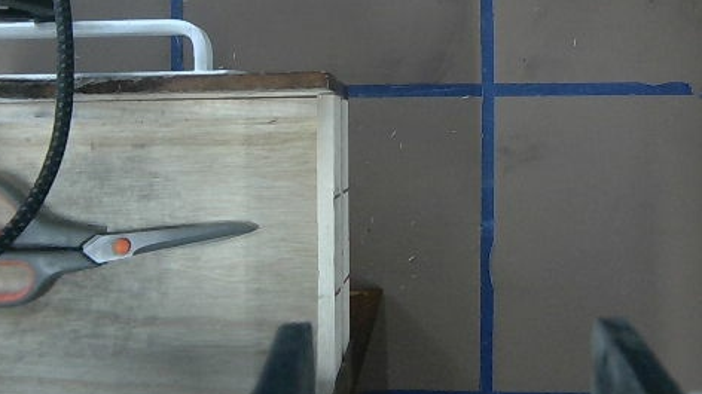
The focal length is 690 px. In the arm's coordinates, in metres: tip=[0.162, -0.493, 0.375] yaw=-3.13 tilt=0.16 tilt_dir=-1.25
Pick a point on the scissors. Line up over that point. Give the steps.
Scissors: at (55, 246)
Where the gripper would land: (444, 201)
Error right in the image: about -0.239 m
Error up in the image: about -0.011 m
Image right, in the arm's axes = (cos(yaw), sin(yaw)) = (cos(-3.13), sin(-3.13)) = (-1.000, -0.012)
Image up, in the arm's axes = (-sin(yaw), cos(yaw)) = (0.012, -1.000)
Move = error right * image right + error up * image up = -0.239 * (-1.000, -0.012) + (-0.011) * (0.012, -1.000) = (0.239, 0.014) m
Goal = tip + move = (0.162, -0.493) + (0.239, 0.014) = (0.401, -0.479) m
Distance to move = sqrt(0.239^2 + 0.014^2) = 0.239 m
Lined up before moving (within 0.02 m)? 0.239 >= 0.02, so no
